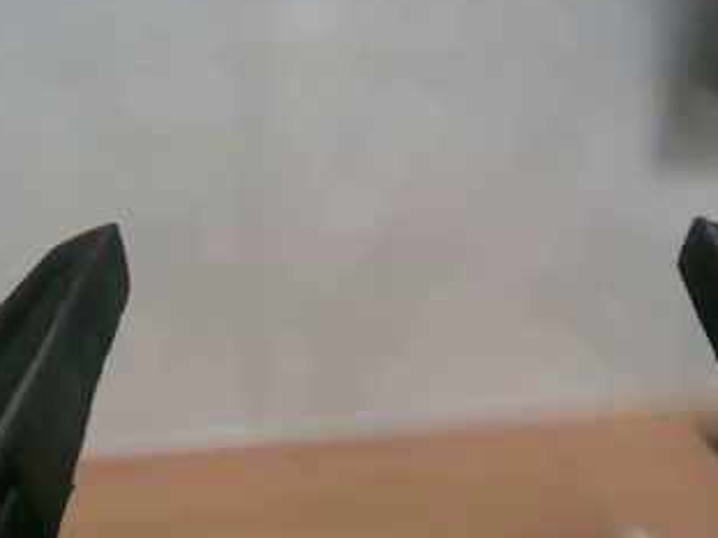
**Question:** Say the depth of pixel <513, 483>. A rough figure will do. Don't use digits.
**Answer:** eight hundred twenty-five millimetres

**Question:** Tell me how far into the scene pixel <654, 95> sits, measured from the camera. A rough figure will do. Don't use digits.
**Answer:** eight hundred two millimetres

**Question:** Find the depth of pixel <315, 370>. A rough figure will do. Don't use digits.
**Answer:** eight hundred forty-three millimetres

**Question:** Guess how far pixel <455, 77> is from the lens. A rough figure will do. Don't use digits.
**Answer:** seven hundred thirty-nine millimetres

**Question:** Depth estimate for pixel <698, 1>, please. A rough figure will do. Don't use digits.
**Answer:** seven hundred seventy millimetres

